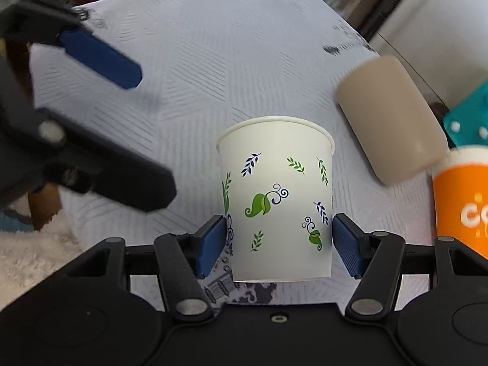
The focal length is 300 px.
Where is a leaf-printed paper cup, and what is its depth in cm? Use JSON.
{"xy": [275, 159], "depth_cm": 13.5}
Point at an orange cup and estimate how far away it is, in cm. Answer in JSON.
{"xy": [468, 181], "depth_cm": 24.2}
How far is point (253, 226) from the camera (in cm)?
12.8
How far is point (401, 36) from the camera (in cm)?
81.6
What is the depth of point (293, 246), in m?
0.124
